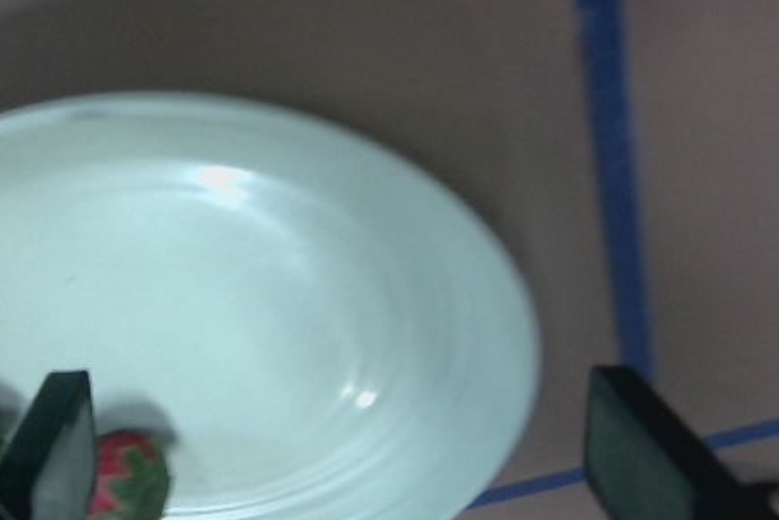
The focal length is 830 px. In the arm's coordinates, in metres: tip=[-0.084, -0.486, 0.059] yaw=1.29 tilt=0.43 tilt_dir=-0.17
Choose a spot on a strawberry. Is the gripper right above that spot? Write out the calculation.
Strawberry: pixel (132, 476)
Where the gripper would land: (317, 222)
Error right in the image: about -0.054 m
Error up in the image: about -0.080 m
Image right, in the arm's axes = (cos(yaw), sin(yaw)) = (cos(1.29), sin(1.29)) = (0.277, 0.961)
Image up, in the arm's axes = (-sin(yaw), cos(yaw)) = (-0.961, 0.277)
Move = error right * image right + error up * image up = -0.054 * (0.277, 0.961) + (-0.080) * (-0.961, 0.277) = (0.062, -0.074) m
New position = tip + move = (-0.084, -0.486) + (0.062, -0.074) = (-0.022, -0.560) m
Distance to move = sqrt(0.062^2 + (-0.074)^2) = 0.097 m
Lined up (within 0.02 m)? 0.097 >= 0.02, so no
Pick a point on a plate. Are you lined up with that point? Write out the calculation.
Plate: pixel (277, 299)
Where the gripper would land: (317, 222)
Error right in the image: about -0.011 m
Error up in the image: about -0.028 m
Image right, in the arm's axes = (cos(yaw), sin(yaw)) = (cos(1.29), sin(1.29)) = (0.277, 0.961)
Image up, in the arm's axes = (-sin(yaw), cos(yaw)) = (-0.961, 0.277)
Move = error right * image right + error up * image up = -0.011 * (0.277, 0.961) + (-0.028) * (-0.961, 0.277) = (0.024, -0.018) m
New position = tip + move = (-0.084, -0.486) + (0.024, -0.018) = (-0.060, -0.504) m
Distance to move = sqrt(0.024^2 + (-0.018)^2) = 0.030 m
Lined up (within 0.02 m)? 0.030 >= 0.02, so no
